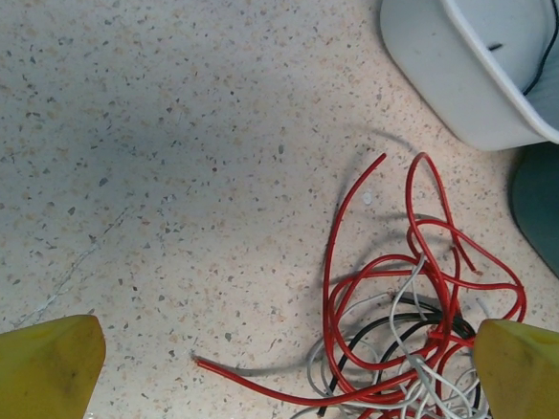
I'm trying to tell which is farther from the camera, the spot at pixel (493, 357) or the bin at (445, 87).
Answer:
bin at (445, 87)
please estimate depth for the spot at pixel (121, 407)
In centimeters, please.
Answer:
16.6
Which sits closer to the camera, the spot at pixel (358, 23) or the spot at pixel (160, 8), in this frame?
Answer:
spot at pixel (160, 8)
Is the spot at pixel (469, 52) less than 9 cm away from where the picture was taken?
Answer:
No.
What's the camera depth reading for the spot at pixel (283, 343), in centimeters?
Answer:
19.9
